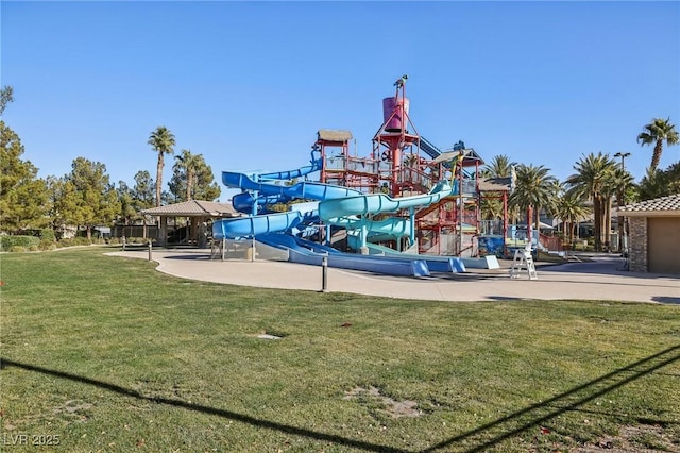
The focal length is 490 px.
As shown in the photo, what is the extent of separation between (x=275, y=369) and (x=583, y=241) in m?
61.5

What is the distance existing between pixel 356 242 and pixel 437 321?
24757 millimetres

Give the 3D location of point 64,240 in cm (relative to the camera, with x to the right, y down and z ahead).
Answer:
(-2588, 135, 4647)

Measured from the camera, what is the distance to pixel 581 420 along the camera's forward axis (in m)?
4.38

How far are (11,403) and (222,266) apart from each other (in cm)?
1757

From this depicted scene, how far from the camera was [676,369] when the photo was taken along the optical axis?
5.89m

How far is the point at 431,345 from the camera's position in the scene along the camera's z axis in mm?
7117

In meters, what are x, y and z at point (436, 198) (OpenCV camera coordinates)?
(6.36, -1.86, 32.75)

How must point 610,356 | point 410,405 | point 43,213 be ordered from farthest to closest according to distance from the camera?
point 43,213, point 610,356, point 410,405

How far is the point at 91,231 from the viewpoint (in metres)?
61.5

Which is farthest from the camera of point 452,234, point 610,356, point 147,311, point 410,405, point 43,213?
point 43,213

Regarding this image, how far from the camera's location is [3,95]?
620 inches

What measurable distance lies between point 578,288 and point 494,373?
33.8 ft

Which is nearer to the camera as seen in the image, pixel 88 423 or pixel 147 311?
pixel 88 423

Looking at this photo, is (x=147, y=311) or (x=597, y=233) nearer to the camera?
(x=147, y=311)

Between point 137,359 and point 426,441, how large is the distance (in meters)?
3.83

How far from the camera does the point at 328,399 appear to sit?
4.89 metres

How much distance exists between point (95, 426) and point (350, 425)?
2139 millimetres

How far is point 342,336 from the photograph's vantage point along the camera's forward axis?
7645 millimetres

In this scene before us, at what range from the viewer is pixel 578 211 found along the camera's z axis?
209ft

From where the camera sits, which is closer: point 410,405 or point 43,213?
point 410,405

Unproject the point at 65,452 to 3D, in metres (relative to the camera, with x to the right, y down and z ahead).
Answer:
(-2.06, 1.69, 3.71)

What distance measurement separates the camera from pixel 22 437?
3.93 meters
